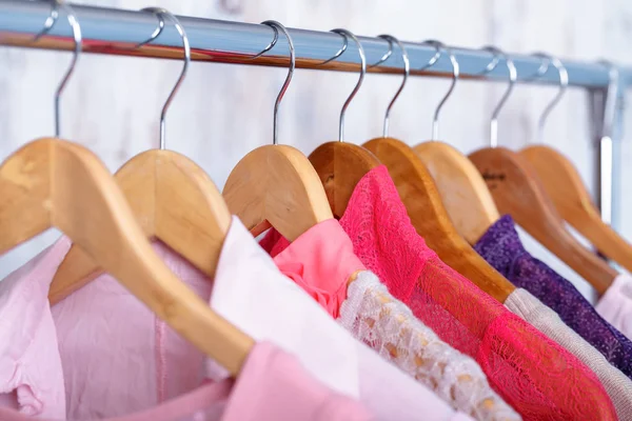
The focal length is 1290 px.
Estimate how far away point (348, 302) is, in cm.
80.4
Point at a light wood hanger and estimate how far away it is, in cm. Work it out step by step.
Position in the image: (104, 229)
Opposite edges: (22, 147), (237, 372)
Size in the image = sqrt((237 - 22)^2 + (372 - 147)^2) = 311 px
Actual size: about 17.2 cm
Depth = focal length * actual size / size in the image = 1290 * 17.2 / 311 = 71.3 cm
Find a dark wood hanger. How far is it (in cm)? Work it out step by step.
Position in the image: (434, 216)
Opposite edges: (377, 140), (499, 300)
Size in the image = sqrt((499 - 377)^2 + (300 - 140)^2) = 201 px
Actual size: about 14.0 cm
Depth = focal length * actual size / size in the image = 1290 * 14.0 / 201 = 89.9 cm
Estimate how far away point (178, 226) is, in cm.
78.4
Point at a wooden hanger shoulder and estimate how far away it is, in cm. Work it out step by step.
Position in the image: (163, 215)
Opposite edges: (52, 284), (214, 185)
Size in the image = sqrt((214 - 52)^2 + (284 - 185)^2) = 190 px
Actual size: about 11.5 cm
Depth = focal length * actual size / size in the image = 1290 * 11.5 / 190 = 78.1 cm
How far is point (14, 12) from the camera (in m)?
0.721
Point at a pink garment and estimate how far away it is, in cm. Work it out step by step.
Position in the image: (321, 263)
Opposite edges: (311, 227), (337, 317)
Size in the image = sqrt((337 - 311)^2 + (317 - 227)^2) = 94 px
Actual size: about 5.9 cm
Depth = focal length * actual size / size in the image = 1290 * 5.9 / 94 = 81.0 cm
